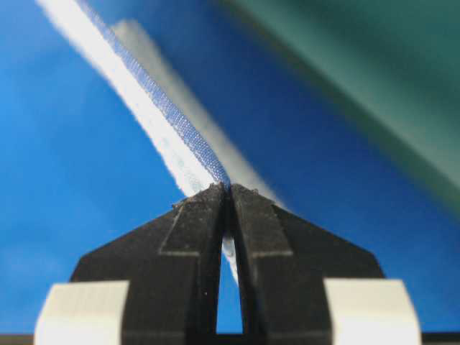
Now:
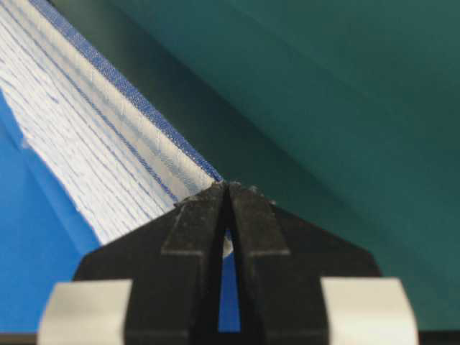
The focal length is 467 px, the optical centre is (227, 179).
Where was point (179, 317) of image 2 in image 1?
on the gripper
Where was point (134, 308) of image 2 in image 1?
on the gripper
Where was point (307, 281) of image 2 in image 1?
on the gripper
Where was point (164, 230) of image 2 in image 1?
on the gripper
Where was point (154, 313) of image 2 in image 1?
on the gripper
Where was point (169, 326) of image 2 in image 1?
on the gripper
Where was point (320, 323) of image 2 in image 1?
on the gripper
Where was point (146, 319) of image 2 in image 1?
on the gripper
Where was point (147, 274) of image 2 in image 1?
on the gripper
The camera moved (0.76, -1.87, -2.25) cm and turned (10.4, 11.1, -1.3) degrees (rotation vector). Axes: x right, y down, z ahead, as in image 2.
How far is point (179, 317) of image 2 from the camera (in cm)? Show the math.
In image 1: it moves with the camera, so can't triangulate
Depth by eye ≈ 7.6 cm
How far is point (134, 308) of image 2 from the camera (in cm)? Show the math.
In image 1: it moves with the camera, so can't triangulate
Depth by eye ≈ 7.7 cm
